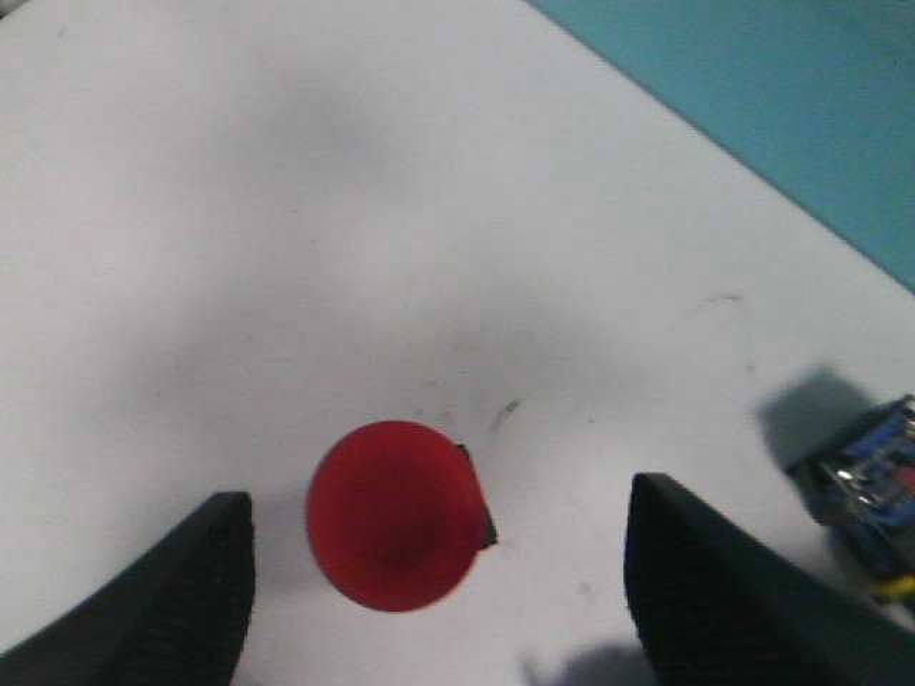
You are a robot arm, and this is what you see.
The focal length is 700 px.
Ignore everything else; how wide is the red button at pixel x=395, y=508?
That'd be about 0.040 meters.
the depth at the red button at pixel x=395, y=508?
Its depth is about 0.158 meters.
